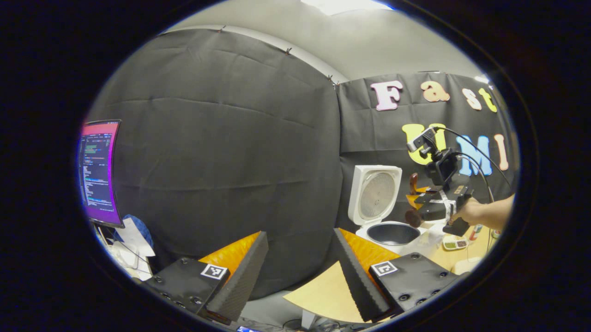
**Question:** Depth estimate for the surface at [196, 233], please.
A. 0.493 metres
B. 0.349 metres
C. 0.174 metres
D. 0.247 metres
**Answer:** A

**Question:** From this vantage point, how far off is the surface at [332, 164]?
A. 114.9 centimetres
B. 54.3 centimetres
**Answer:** A

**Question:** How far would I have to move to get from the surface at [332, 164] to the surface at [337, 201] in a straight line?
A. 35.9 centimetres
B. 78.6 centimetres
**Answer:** A

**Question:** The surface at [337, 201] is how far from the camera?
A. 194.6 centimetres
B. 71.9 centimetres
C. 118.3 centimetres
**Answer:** C

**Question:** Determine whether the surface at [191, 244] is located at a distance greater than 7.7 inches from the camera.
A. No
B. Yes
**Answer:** B

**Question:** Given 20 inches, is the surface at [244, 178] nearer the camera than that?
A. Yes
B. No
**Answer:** B

